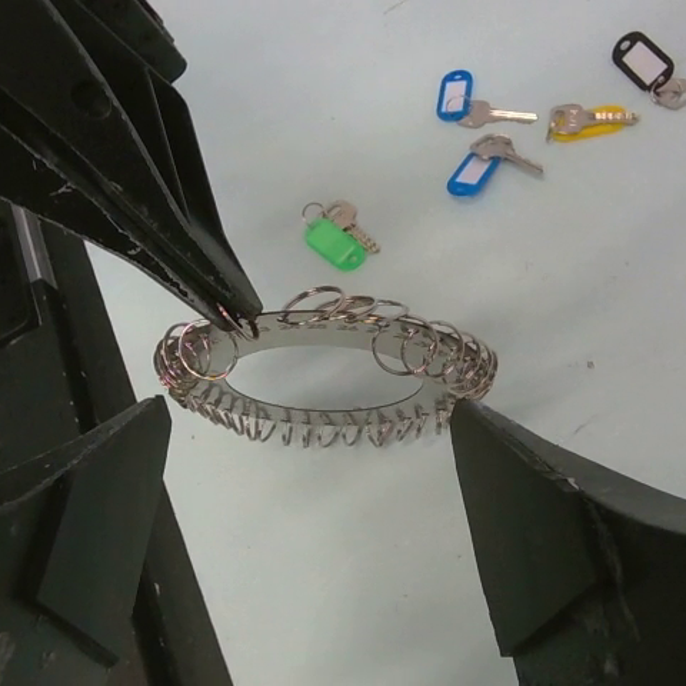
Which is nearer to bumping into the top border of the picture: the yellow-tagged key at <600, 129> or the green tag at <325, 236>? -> The yellow-tagged key.
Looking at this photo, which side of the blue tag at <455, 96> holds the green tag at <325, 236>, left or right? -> Left.
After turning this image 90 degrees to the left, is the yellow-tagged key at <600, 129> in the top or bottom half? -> Top.
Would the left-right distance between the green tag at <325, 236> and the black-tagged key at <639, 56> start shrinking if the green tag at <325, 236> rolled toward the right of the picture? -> Yes.
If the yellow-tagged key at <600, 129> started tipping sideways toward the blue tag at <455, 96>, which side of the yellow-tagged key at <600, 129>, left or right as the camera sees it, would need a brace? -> Left.
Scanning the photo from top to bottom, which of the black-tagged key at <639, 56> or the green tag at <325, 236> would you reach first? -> The black-tagged key.
